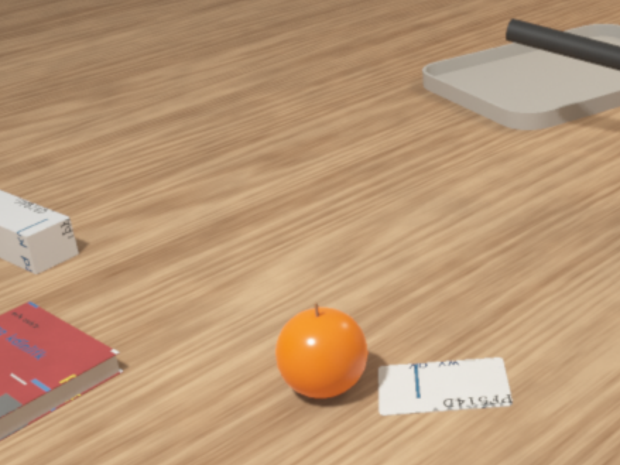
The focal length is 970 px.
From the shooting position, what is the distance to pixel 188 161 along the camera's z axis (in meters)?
1.050

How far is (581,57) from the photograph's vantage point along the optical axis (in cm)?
87.1

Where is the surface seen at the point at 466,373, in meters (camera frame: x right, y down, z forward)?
(0.106, 0.096, 0.654)

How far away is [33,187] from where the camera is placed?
103.0cm

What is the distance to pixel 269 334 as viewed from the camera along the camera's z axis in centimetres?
72.9

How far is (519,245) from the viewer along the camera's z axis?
80.9cm

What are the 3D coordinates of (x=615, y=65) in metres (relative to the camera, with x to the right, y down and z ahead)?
(0.275, -0.151, 0.858)

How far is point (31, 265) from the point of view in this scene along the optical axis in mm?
852

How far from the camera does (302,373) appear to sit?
0.624 meters

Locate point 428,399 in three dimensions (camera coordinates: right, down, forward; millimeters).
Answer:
(78, 109, 634)

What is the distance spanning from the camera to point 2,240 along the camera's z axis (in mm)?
872

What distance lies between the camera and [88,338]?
0.720 meters
